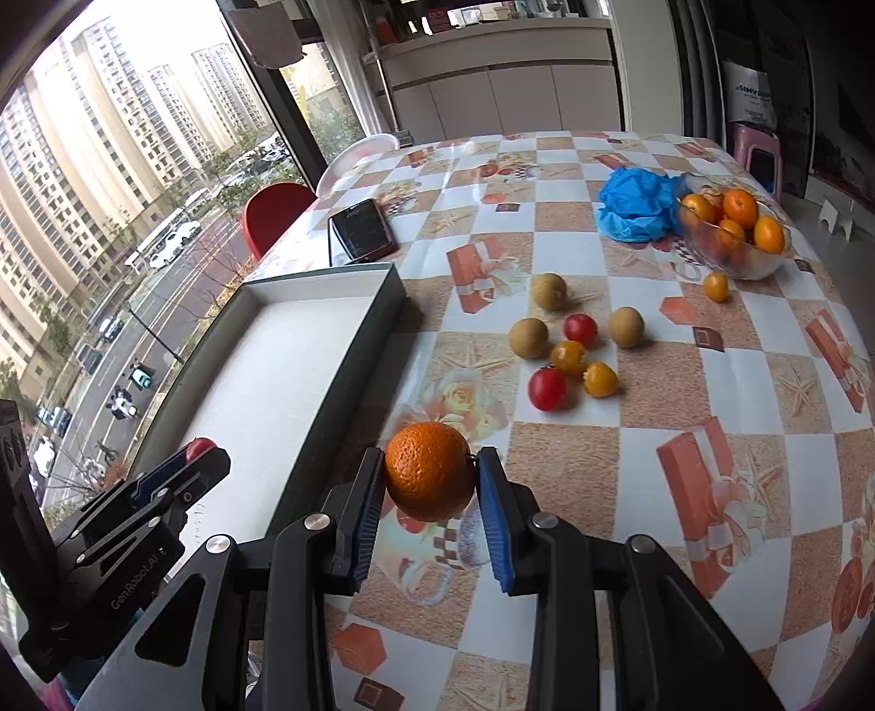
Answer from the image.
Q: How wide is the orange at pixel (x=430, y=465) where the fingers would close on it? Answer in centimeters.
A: approximately 3.0 centimeters
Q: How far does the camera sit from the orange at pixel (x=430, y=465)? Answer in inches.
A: approximately 4.2 inches
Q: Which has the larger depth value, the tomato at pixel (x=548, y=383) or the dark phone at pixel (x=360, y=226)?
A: the dark phone
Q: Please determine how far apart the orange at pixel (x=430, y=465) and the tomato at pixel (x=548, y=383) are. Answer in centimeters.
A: approximately 9.9 centimeters
